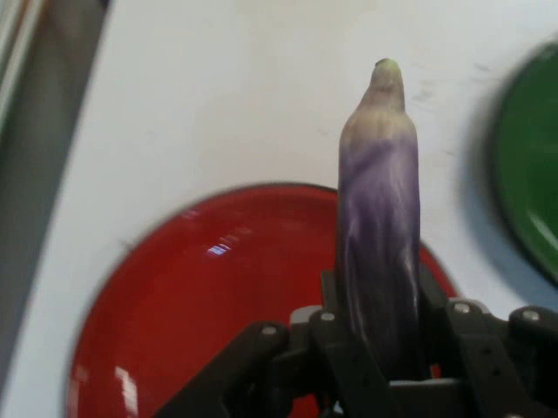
The green plate is how far from the camera? (Unit: centimetres)
=> 37.4 centimeters.
In this image, is pixel column 81, row 262 over 92 centimeters away from the camera?
=> No.
Can the camera see the red plate right now?
=> Yes.
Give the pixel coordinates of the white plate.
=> Not in frame.
